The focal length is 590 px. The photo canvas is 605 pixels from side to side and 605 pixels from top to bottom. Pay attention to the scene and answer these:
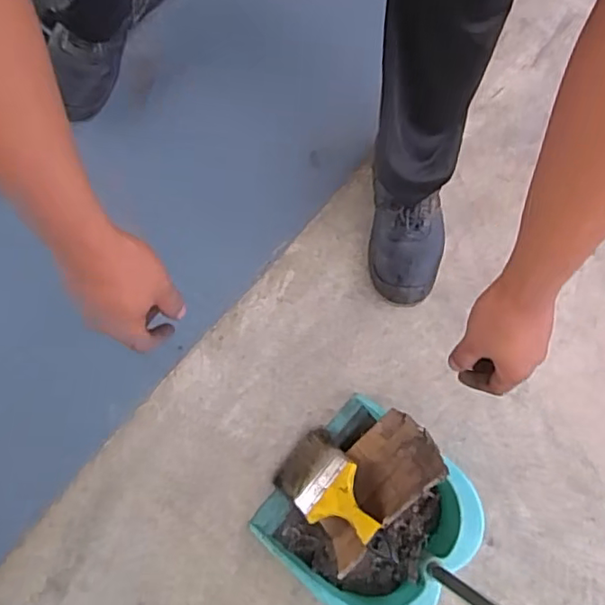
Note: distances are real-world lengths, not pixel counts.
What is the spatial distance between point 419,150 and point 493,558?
1.956 ft

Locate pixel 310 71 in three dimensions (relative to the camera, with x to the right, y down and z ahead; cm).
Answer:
(1.4, -42.8, 109.0)

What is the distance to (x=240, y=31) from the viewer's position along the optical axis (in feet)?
3.620

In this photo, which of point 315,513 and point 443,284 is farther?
point 443,284

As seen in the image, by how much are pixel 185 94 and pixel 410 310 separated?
1.806 ft

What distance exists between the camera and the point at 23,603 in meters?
0.829

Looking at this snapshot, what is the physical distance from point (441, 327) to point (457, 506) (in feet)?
0.900

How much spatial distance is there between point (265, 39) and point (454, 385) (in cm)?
71.9

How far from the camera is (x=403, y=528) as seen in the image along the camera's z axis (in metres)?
0.812

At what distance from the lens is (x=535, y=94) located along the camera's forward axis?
105.6 centimetres

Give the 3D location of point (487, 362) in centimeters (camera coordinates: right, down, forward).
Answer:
(17.4, 5.6, 55.5)

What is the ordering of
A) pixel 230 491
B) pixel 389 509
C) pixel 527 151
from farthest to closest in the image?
pixel 527 151
pixel 230 491
pixel 389 509

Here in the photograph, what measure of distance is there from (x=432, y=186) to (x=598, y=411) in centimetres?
43.6

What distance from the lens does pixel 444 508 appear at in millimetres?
814

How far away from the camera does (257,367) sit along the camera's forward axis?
3.021 feet

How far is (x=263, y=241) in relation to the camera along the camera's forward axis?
1002mm

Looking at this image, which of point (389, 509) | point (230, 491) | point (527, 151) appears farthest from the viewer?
point (527, 151)

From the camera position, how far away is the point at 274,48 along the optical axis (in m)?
1.101

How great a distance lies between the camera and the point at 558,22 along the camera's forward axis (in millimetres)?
1097

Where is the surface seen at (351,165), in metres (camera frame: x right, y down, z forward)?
(0.085, -0.238, 1.019)

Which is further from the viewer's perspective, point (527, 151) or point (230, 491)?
point (527, 151)

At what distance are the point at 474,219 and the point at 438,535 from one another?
496 millimetres

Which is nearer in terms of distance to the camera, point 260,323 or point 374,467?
point 374,467
